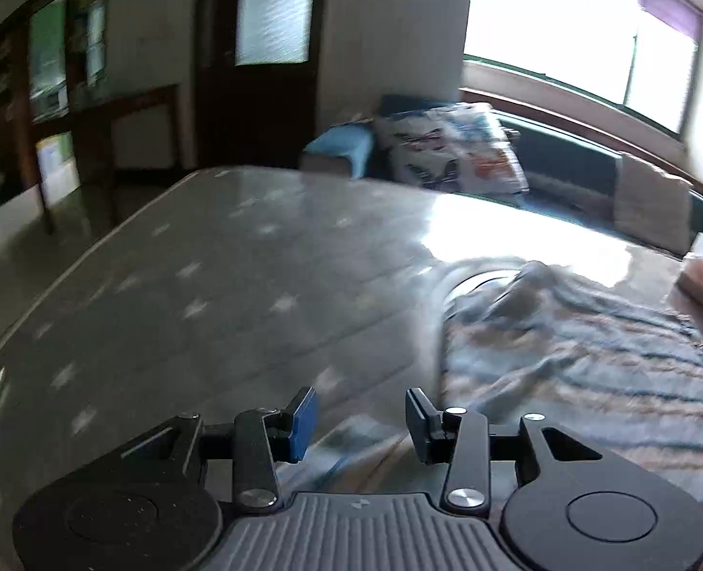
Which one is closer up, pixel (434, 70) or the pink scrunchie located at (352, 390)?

I can't see the pink scrunchie here.

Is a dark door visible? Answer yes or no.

Yes.

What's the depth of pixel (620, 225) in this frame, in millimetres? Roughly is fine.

Roughly 1587 mm.

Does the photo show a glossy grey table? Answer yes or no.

Yes.

